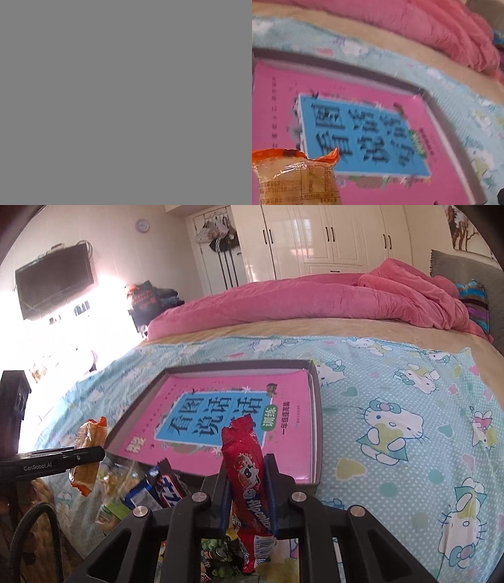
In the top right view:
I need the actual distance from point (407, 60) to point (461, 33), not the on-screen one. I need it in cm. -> ~58.4 cm.
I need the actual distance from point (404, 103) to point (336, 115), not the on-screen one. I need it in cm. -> ~14.9 cm.
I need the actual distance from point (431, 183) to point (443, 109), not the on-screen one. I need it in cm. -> ~21.4 cm.
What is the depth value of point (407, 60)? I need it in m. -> ~0.579 m.
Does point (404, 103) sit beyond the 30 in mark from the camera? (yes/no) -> No.
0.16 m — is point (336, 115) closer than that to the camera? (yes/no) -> No.
